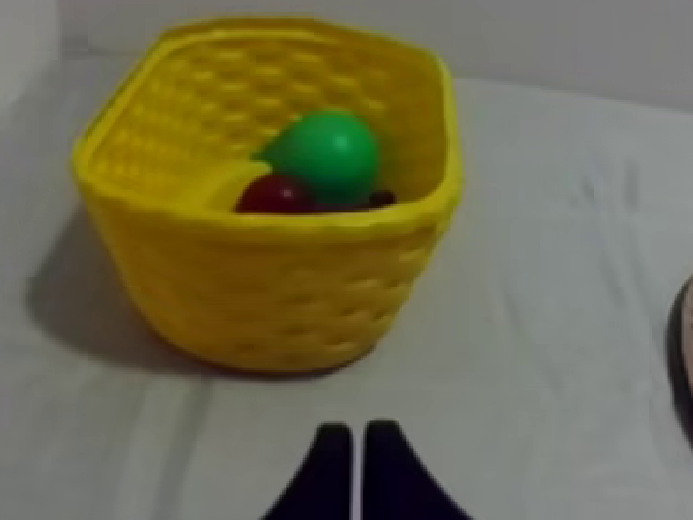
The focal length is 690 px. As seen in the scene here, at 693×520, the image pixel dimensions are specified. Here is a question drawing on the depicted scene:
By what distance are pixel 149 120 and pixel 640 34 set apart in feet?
1.487

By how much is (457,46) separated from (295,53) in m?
0.227

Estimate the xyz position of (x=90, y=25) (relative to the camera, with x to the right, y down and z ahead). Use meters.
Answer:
(-0.257, -0.238, 0.625)

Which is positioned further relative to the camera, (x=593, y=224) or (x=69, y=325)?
(x=593, y=224)

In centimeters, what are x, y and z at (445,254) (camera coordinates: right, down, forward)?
(6.1, -0.3, 42.3)

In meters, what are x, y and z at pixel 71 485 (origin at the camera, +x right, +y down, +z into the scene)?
(-0.125, 0.102, 0.280)

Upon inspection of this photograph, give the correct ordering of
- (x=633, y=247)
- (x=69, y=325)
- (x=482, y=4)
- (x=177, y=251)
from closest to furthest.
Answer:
(x=177, y=251) < (x=69, y=325) < (x=633, y=247) < (x=482, y=4)

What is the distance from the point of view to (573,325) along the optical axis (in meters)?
0.375

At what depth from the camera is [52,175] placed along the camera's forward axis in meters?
0.475

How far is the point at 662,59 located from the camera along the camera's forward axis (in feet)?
1.910

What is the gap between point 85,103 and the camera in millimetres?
561

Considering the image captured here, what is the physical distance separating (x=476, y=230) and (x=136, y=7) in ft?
1.333

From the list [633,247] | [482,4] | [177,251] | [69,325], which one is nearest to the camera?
[177,251]

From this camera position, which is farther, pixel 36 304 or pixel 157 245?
pixel 36 304

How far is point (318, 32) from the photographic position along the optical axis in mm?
432

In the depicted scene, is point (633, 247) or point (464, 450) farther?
point (633, 247)

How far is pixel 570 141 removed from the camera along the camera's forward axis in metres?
0.539

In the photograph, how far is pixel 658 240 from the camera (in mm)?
440

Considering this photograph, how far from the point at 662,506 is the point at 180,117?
0.359 meters

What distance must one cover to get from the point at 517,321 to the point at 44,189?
33.8 cm

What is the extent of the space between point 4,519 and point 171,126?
0.847ft

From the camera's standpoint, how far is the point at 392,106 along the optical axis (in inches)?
16.87

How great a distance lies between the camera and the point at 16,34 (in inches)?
21.69
